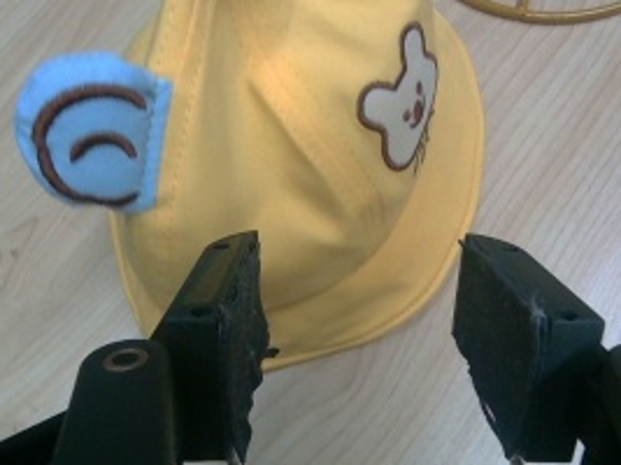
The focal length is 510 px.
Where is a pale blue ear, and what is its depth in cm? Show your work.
Location: (91, 129)
Opposite edges: (77, 202), (101, 53)
Size in pixels = sqrt((101 - 77)^2 + (202 - 53)^2) = 151 px
Real size ≈ 4.0 cm
Distance = focal length * real size / size in pixels = 510 * 4.0 / 151 = 13.5 cm
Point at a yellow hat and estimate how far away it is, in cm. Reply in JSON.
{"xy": [310, 154], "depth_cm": 16.3}
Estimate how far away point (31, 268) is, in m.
0.26
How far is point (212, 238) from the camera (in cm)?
16.3
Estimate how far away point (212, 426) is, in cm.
7.9
